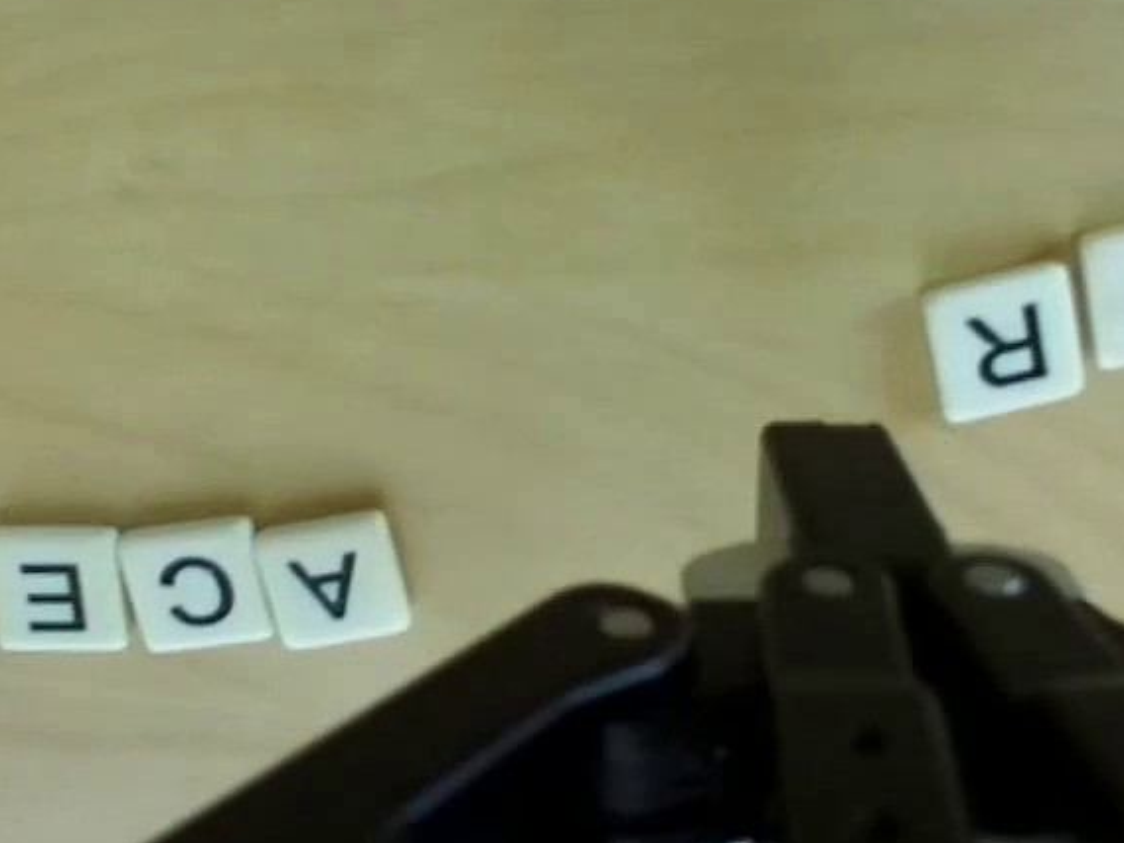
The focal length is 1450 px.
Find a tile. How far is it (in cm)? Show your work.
Position in the image: (1000, 320)
Edges: (934, 359), (1078, 326)
Size in pixels = sqrt((1078 - 934)^2 + (359 - 326)^2) = 148 px
True size: about 1.9 cm
Depth = focal length * true size / size in pixels = 1450 * 1.9 / 148 = 18.6 cm
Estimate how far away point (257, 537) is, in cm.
20.5
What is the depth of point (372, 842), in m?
0.094
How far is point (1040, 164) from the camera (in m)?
0.187
